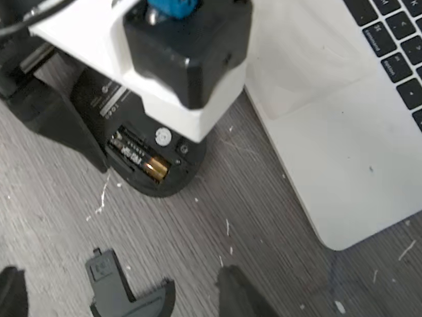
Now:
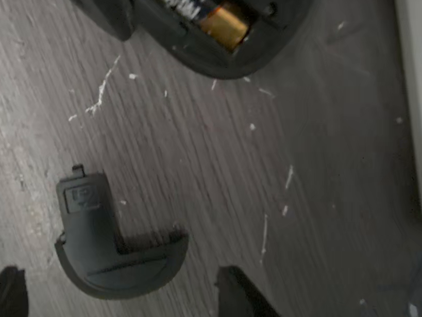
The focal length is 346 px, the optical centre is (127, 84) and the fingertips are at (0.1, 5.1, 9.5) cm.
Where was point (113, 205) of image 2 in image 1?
[122, 270]
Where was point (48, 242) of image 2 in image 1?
[85, 306]
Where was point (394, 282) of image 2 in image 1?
[319, 287]
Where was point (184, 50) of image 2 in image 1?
[133, 181]
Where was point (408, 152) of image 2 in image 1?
[294, 194]
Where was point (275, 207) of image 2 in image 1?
[224, 250]
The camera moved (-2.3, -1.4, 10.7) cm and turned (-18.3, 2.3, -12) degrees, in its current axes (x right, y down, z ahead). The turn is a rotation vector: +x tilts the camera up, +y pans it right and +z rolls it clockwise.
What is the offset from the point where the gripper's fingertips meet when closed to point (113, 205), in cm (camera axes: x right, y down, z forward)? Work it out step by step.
Match in image 1: (122, 270)
Lens distortion: small, but non-square pixels can throw off triangulation
Depth: about 14.7 cm
Right of the camera: about -0.6 cm
Down from the camera: about 4.8 cm
Offset = (right, down, depth) - fingertips = (-0.6, 4.8, 14.7) - (0.1, 5.1, 9.5) = (-0.7, -0.3, 5.2) cm
Is that point where the fingertips would close? no
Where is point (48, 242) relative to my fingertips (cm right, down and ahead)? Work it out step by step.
Match in image 1: (85, 306)
Lens distortion: small, but non-square pixels can throw off triangulation
Depth: about 14.7 cm
Right of the camera: about -3.4 cm
Down from the camera: about 6.2 cm
Offset = (right, down, depth) - fingertips = (-3.4, 6.2, 14.7) - (0.1, 5.1, 9.5) = (-3.5, 1.1, 5.2) cm
Is that point where the fingertips would close? no
